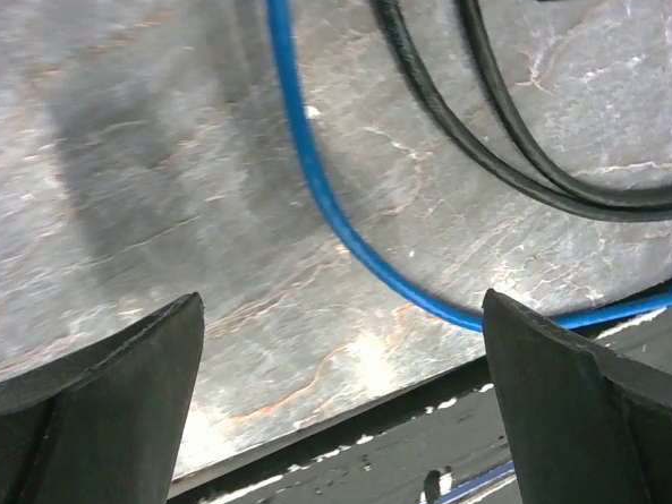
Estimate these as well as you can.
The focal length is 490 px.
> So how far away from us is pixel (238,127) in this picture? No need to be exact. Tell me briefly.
The camera is 6 in from pixel (238,127).
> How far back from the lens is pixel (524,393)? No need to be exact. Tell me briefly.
The depth is 5 in.
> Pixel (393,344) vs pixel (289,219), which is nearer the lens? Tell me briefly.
Pixel (289,219) is nearer.
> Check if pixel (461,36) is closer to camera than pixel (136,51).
no
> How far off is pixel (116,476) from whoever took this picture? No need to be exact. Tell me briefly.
The camera is 4 in from pixel (116,476).
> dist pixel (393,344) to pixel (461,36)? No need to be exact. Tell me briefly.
Around 5 in, point to point.
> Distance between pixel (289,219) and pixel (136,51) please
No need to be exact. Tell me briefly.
I'd say 3 in.
